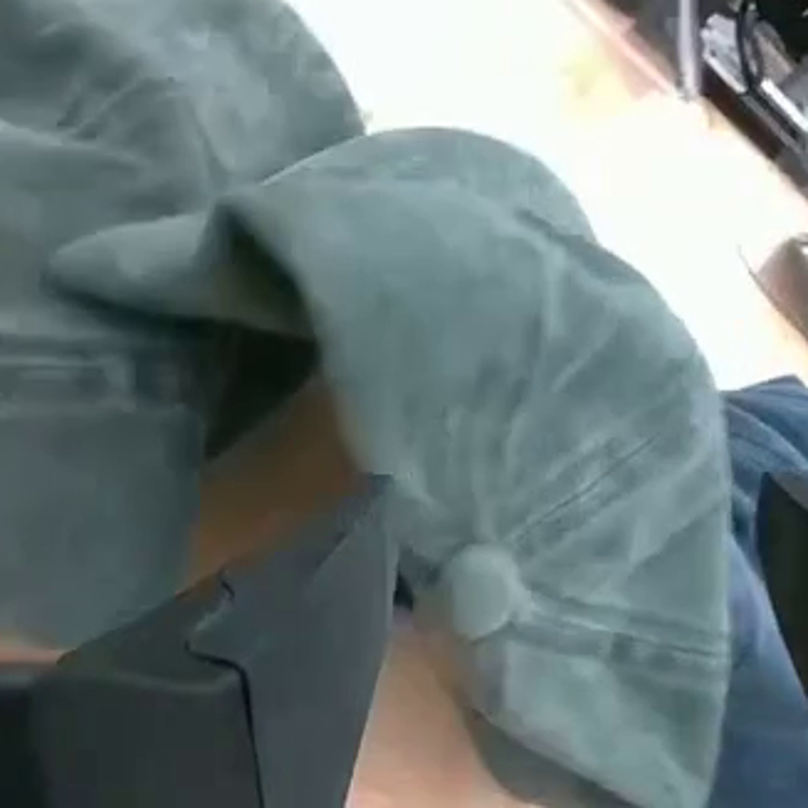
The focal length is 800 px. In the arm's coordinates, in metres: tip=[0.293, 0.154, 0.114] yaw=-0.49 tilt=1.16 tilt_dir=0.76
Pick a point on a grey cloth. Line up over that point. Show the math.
Grey cloth: at (33, 149)
Where the gripper would land: (232, 713)
Gap right in the image ≈ -0.085 m
Gap up in the image ≈ 0.079 m
Image right, in the arm's axes = (cos(yaw), sin(yaw)) = (cos(-0.49), sin(-0.49)) = (0.882, -0.471)
Image up, in the arm's axes = (-sin(yaw), cos(yaw)) = (0.471, 0.882)
Move = gap right × image right + gap up × image up = -0.085 × (0.882, -0.471) + 0.079 × (0.471, 0.882) = (-0.038, 0.110) m
Target = tip + move = (0.293, 0.154) + (-0.038, 0.110) = (0.255, 0.264) m
Distance to move = √((-0.038)² + 0.110²) = 0.116 m
Already lined up (within 0.02 m)? 0.116 ≥ 0.02, so no
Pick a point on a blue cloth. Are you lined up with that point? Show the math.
Blue cloth: at (791, 438)
Where the gripper would land: (232, 713)
Gap right in the image ≈ 0.187 m
Gap up in the image ≈ 0.127 m
Image right, in the arm's axes = (cos(yaw), sin(yaw)) = (cos(-0.49), sin(-0.49)) = (0.882, -0.471)
Image up, in the arm's axes = (-sin(yaw), cos(yaw)) = (0.471, 0.882)
Move = gap right × image right + gap up × image up = 0.187 × (0.882, -0.471) + 0.127 × (0.471, 0.882) = (0.225, 0.024) m
Target = tip + move = (0.293, 0.154) + (0.225, 0.024) = (0.518, 0.178) m
Distance to move = √(0.225² + 0.024²) = 0.226 m
Lined up (within 0.02 m)? 0.226 ≥ 0.02, so no
